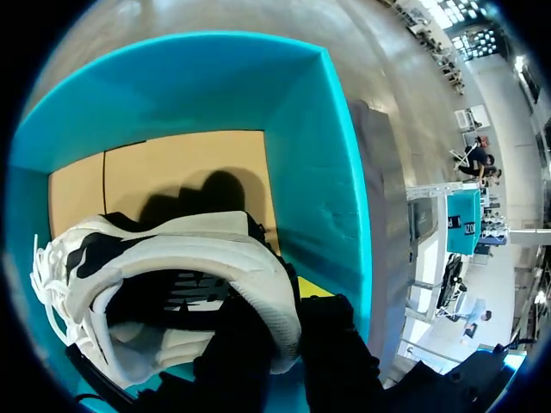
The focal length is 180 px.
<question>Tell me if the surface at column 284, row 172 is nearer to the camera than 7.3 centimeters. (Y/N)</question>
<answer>N</answer>
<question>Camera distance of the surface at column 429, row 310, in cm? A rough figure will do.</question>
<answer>66 centimeters</answer>
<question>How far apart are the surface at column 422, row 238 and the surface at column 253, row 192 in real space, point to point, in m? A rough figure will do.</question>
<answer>2.42 meters</answer>
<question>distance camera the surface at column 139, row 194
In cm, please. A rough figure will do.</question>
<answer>15 centimeters</answer>
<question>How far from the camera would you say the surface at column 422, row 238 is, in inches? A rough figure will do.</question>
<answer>72 inches</answer>
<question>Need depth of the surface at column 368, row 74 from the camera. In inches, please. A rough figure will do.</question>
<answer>59 inches</answer>
